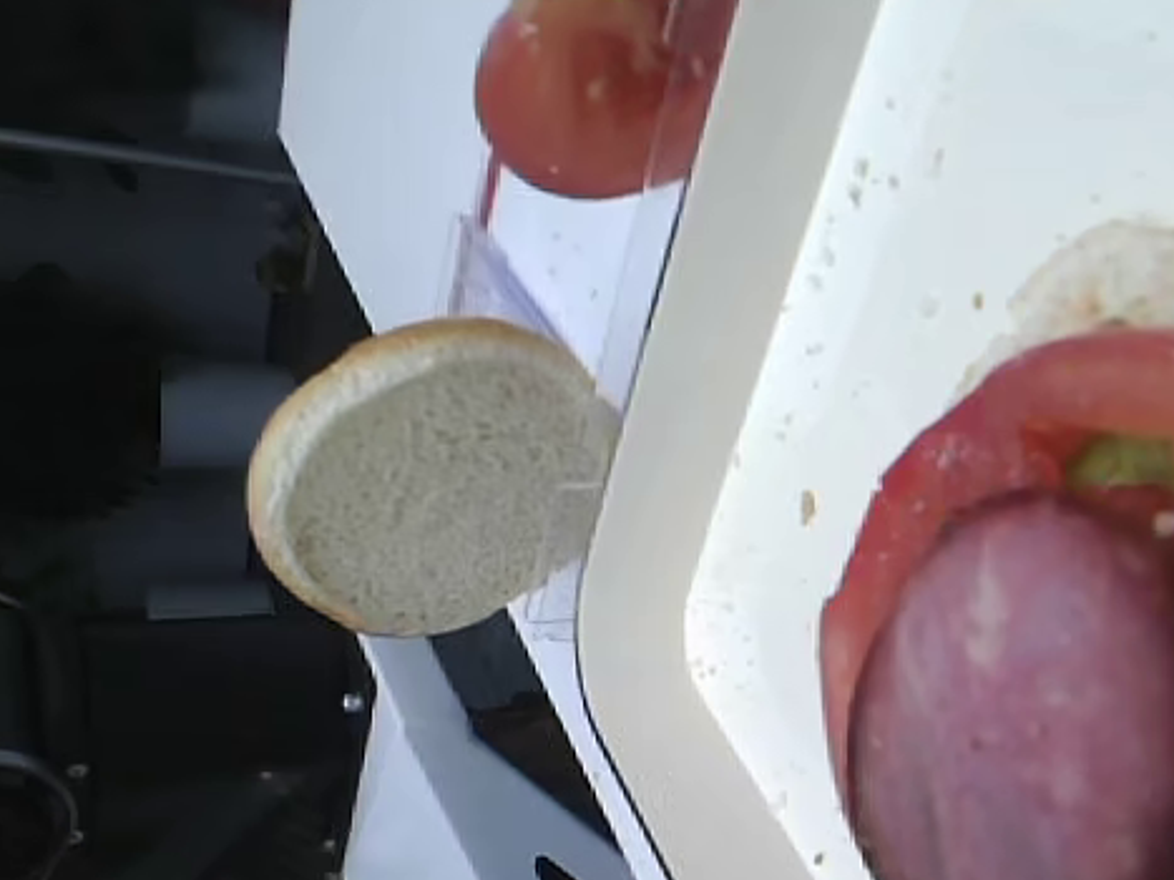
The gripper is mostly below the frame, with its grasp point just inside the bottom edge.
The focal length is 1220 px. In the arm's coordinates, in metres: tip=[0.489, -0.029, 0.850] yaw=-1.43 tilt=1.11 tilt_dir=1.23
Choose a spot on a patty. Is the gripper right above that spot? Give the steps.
Patty: pixel (1031, 737)
Spot straight below the gripper: (1001, 842)
Error right in the image ≈ 0.005 m
Error up in the image ≈ 0.011 m
Image right, in the arm's axes = (cos(yaw), sin(yaw)) = (cos(-1.43), sin(-1.43)) = (0.140, -0.990)
Image up, in the arm's axes = (-sin(yaw), cos(yaw)) = (0.990, 0.140)
Move = error right × image right + error up × image up = 0.005 × (0.140, -0.990) + 0.011 × (0.990, 0.140) = (0.012, -0.003) m
Target = tip + move = (0.489, -0.029) + (0.012, -0.003) = (0.501, -0.032) m
Distance to move = √(0.012² + (-0.003)²) = 0.012 m
Lined up (within 0.02 m)? 0.012 < 0.02, so yes
